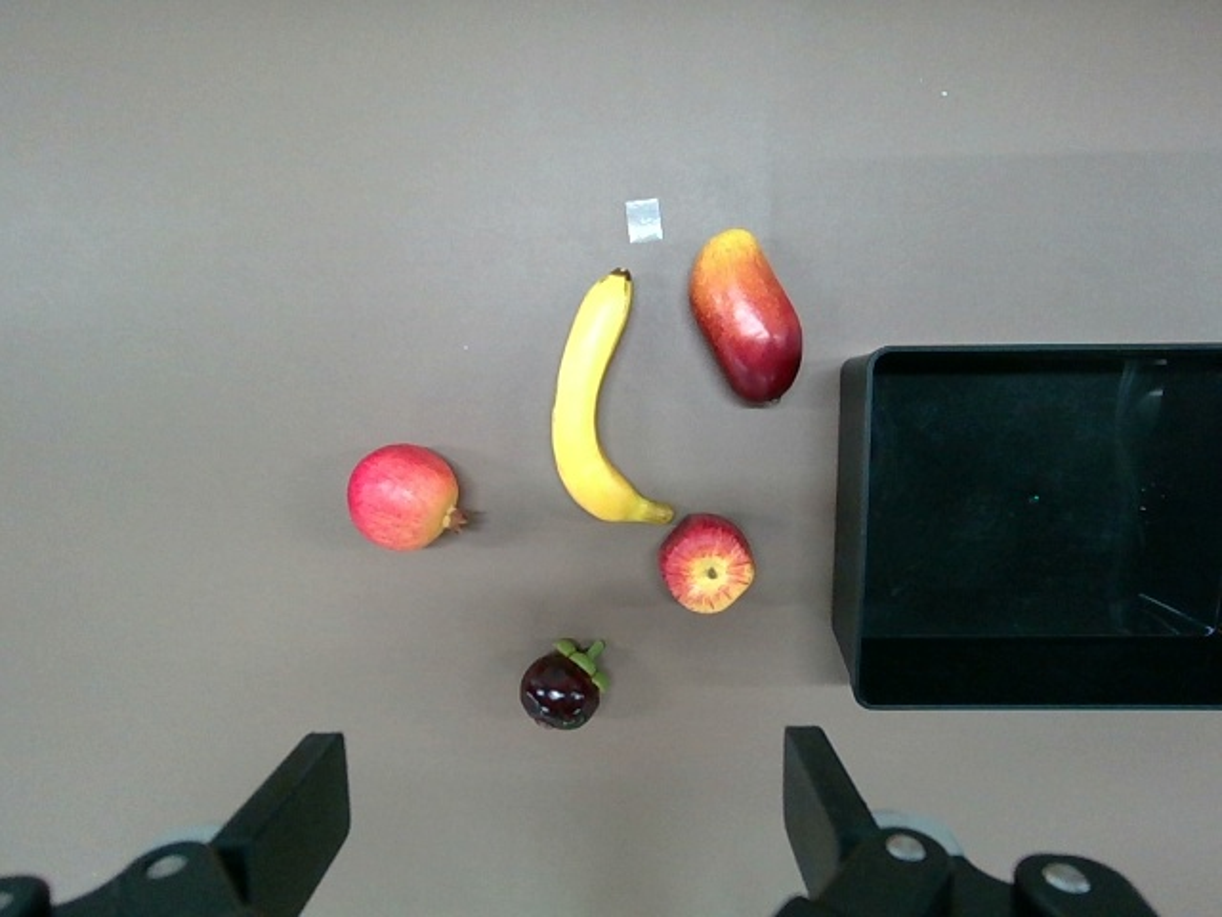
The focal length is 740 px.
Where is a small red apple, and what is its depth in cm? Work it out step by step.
Pixel: (707, 562)
Edges: (673, 595), (738, 530)
Size in pixels = √((738 − 673)² + (595 − 530)²) = 92 px
Real size ≈ 6.5 cm
Depth = focal length × real size / size in pixels = 740 × 6.5 / 92 = 52.3 cm
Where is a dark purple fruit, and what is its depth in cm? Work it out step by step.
Pixel: (562, 682)
Edges: (563, 640), (563, 728)
Size in pixels = 728 − 640 = 88 px
Real size ≈ 6.6 cm
Depth = focal length × real size / size in pixels = 740 × 6.6 / 88 = 55.5 cm
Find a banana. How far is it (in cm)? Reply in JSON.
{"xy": [592, 478], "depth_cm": 54.3}
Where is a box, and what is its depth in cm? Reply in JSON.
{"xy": [1028, 491], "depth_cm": 56.5}
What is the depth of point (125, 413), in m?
0.581
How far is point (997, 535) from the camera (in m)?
0.571
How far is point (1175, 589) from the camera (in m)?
0.573
